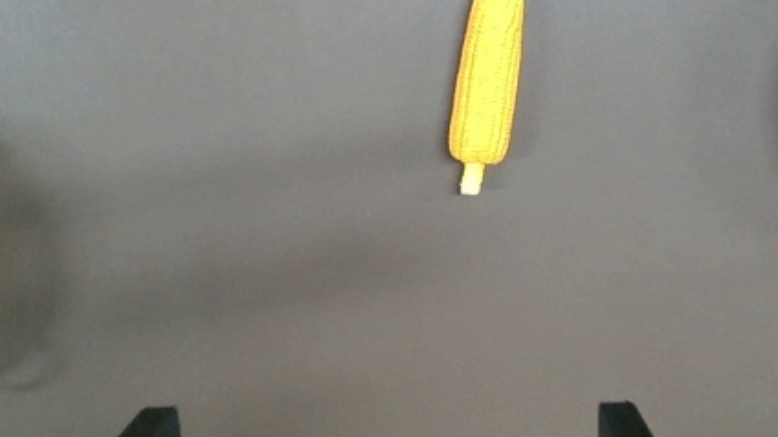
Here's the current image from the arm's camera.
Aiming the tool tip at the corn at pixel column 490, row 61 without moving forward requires 5.6 cm to the right and 8.7 cm up.
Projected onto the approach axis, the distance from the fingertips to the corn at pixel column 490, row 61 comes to 41.7 cm.
